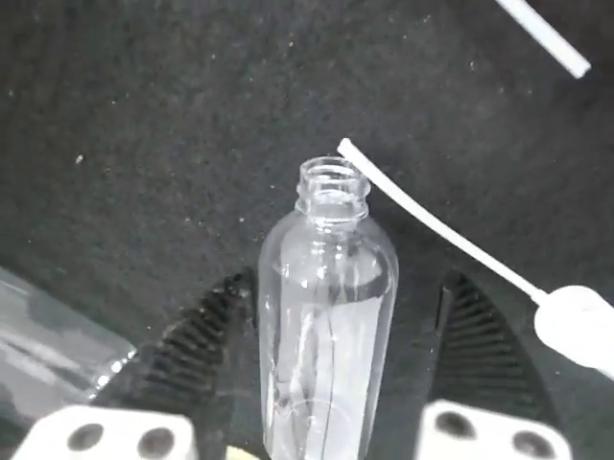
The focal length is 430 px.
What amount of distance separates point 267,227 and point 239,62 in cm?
5.3

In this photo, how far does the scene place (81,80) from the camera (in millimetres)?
128

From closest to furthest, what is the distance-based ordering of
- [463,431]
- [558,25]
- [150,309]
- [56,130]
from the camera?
[463,431]
[558,25]
[56,130]
[150,309]

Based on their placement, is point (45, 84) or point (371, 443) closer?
point (45, 84)

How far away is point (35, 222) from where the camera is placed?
15.2cm

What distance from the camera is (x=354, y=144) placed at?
13.2cm

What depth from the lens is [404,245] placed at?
14.7 cm

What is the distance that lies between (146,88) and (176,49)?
0.015 meters

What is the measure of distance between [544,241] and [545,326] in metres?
0.034

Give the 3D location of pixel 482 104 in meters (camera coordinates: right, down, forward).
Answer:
(0.051, -0.034, 0.124)

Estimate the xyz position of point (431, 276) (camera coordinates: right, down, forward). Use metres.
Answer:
(0.045, 0.018, 0.153)

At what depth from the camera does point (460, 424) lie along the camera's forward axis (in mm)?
76

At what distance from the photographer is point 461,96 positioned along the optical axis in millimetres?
123

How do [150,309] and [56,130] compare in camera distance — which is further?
[150,309]

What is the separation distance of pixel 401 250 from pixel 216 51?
0.086 m

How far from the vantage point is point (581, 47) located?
0.115 m

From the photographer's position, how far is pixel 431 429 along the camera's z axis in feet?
0.246

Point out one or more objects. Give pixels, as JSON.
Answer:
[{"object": "uncapped bottle", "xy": [325, 325]}]
